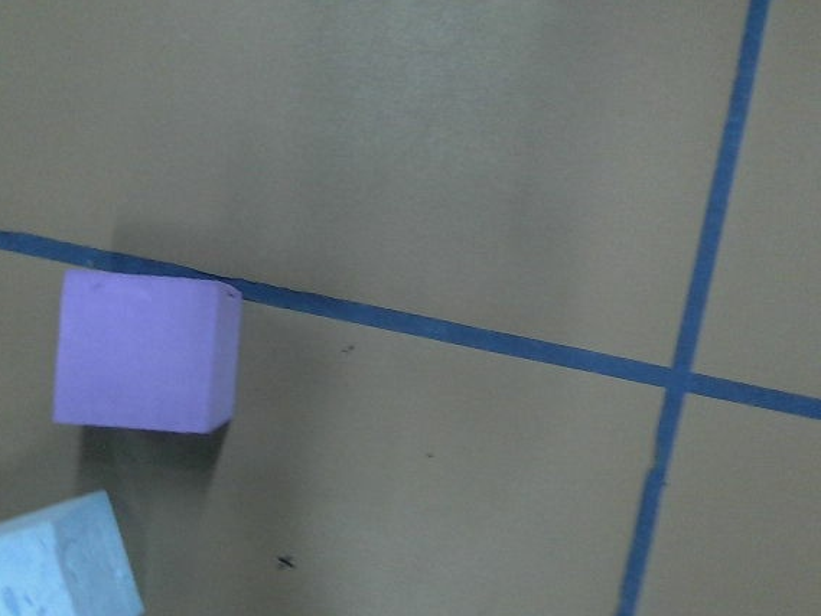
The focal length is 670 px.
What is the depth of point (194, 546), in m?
0.31
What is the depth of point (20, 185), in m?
0.31
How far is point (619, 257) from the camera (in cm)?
32.0
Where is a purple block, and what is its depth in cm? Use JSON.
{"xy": [146, 341], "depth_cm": 25.4}
